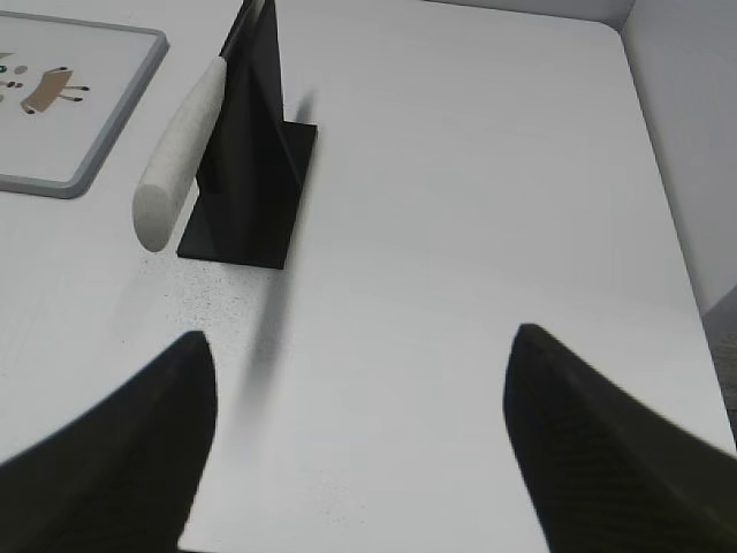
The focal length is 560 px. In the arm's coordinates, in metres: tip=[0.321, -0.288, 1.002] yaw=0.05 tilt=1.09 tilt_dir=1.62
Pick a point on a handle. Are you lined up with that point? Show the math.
Handle: pixel (177, 150)
Spot straight below the gripper: below the image
Offset right in the image ≈ -0.086 m
Offset up in the image ≈ 0.157 m
Image right, in the arm's axes = (cos(yaw), sin(yaw)) = (cos(0.05), sin(0.05)) = (0.999, 0.050)
Image up, in the arm's axes = (-sin(yaw), cos(yaw)) = (-0.050, 0.999)
Move = offset right · image right + offset up · image up = -0.086 · (0.999, 0.050) + 0.157 · (-0.050, 0.999) = (-0.094, 0.153) m
Goal = tip + move = (0.321, -0.288) + (-0.094, 0.153) = (0.227, -0.135) m
Distance to move = √((-0.094)² + 0.153²) = 0.180 m
Lined up (within 0.02 m)? 0.180 ≥ 0.02, so no
